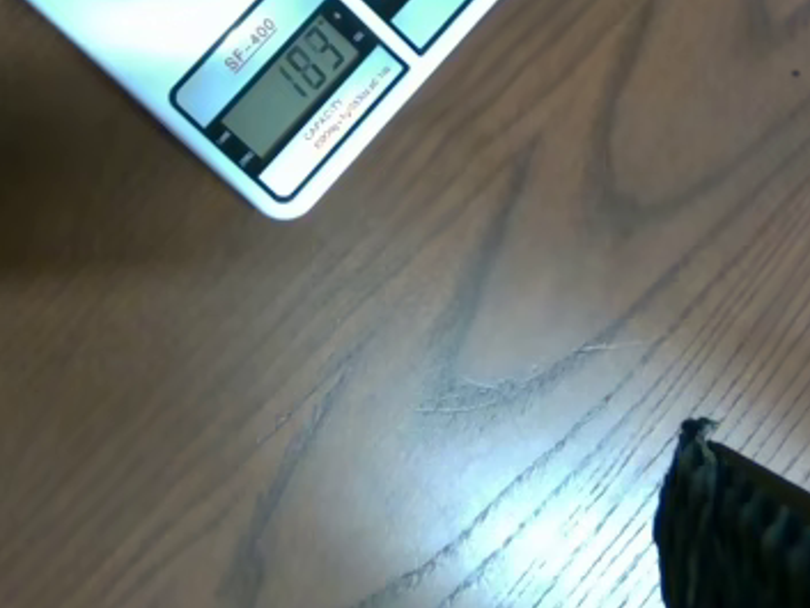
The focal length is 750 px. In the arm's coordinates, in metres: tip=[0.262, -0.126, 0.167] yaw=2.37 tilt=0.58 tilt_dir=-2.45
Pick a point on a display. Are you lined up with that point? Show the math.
Display: at (317, 58)
Where the gripper would land: (279, 371)
Offset right in the picture ≈ 0.011 m
Offset up in the picture ≈ 0.109 m
Picture right, in the arm's axes = (cos(yaw), sin(yaw)) = (cos(2.37), sin(2.37)) = (-0.717, 0.697)
Picture up, in the arm's axes = (-sin(yaw), cos(yaw)) = (-0.697, -0.717)
Move = offset right × picture right + offset up × picture up = 0.011 × (-0.717, 0.697) + 0.109 × (-0.697, -0.717) = (-0.084, -0.070) m
Goal = tip + move = (0.262, -0.126) + (-0.084, -0.070) = (0.178, -0.196) m
Distance to move = √((-0.084)² + (-0.070)²) = 0.109 m
Lined up (within 0.02 m)? 0.109 ≥ 0.02, so no
